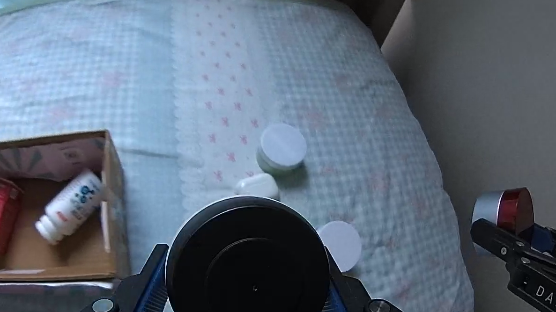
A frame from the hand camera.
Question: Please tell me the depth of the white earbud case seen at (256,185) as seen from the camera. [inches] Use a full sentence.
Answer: In camera coordinates, the white earbud case seen at (256,185) has a depth of 16.0 inches.

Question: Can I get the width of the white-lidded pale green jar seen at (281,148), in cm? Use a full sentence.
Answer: The breadth of the white-lidded pale green jar seen at (281,148) is about 7.0 centimeters.

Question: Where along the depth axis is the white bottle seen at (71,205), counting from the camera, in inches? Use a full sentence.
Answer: The white bottle seen at (71,205) lies at roughly 12.3 inches from the camera.

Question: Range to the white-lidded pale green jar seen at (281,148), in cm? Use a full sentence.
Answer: The camera sees the white-lidded pale green jar seen at (281,148) at a depth of 41.0 centimeters.

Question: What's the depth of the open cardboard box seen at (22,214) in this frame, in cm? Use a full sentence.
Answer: The estimated depth of the open cardboard box seen at (22,214) from the camera is 32.9 centimeters.

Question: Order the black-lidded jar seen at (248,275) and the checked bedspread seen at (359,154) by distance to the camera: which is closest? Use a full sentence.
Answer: Of the black-lidded jar seen at (248,275) and the checked bedspread seen at (359,154), the shallower in depth is the black-lidded jar.

